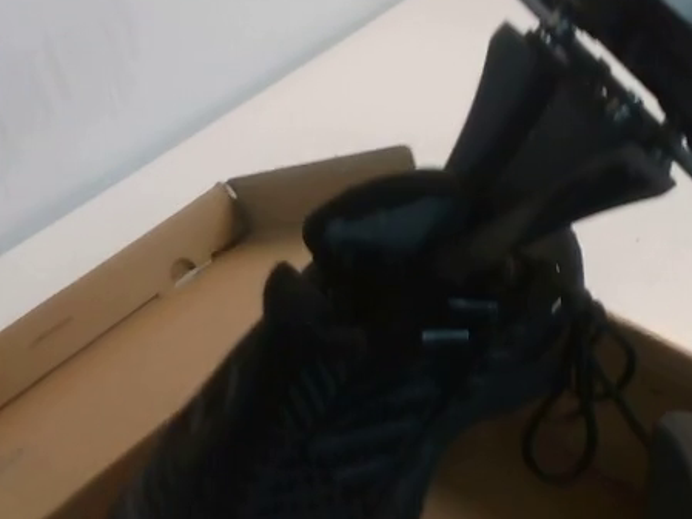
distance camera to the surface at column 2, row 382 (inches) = 23.3
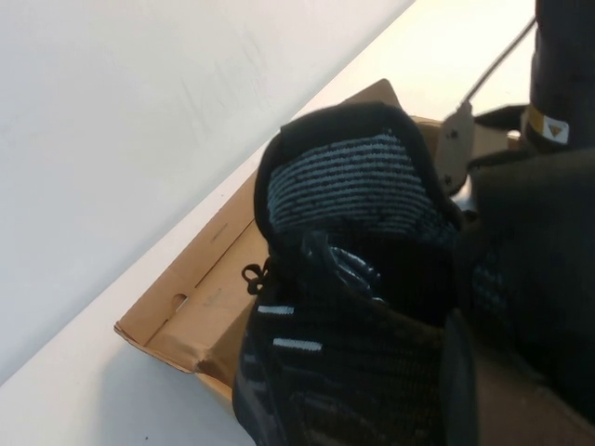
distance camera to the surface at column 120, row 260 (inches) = 29.7
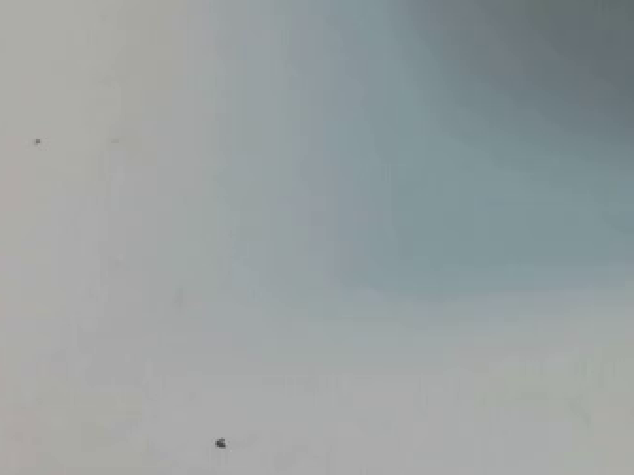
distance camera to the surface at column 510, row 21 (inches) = 17.0
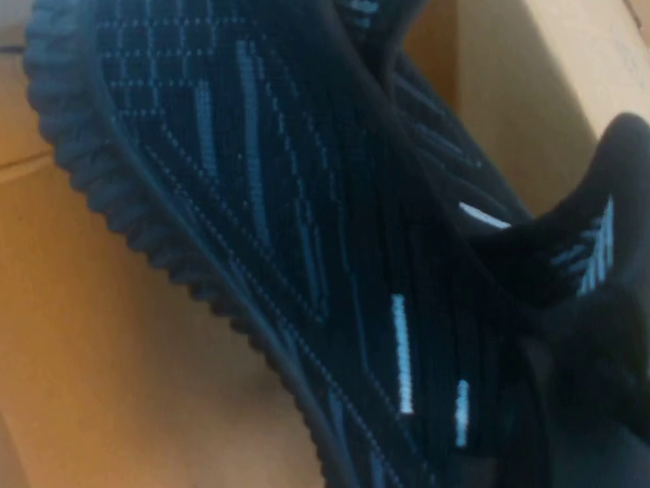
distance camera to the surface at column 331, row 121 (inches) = 5.0
